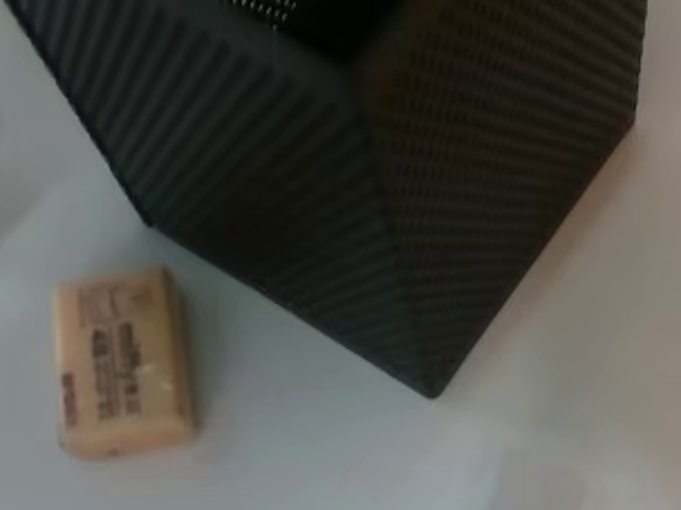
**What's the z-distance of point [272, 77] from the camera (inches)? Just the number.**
6.4

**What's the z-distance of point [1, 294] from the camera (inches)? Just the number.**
10.6

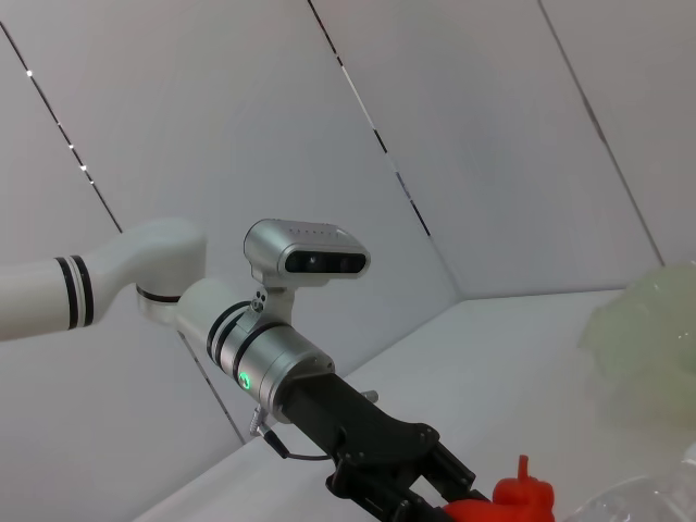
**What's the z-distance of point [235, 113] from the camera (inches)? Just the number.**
36.2

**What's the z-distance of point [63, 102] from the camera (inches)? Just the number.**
32.9

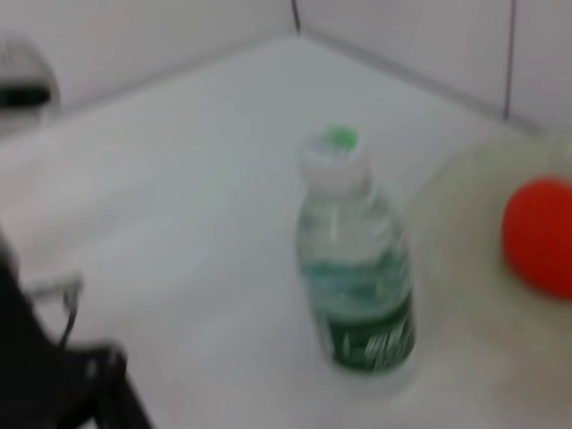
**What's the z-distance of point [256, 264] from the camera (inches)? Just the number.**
17.2

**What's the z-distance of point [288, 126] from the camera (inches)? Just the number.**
23.4

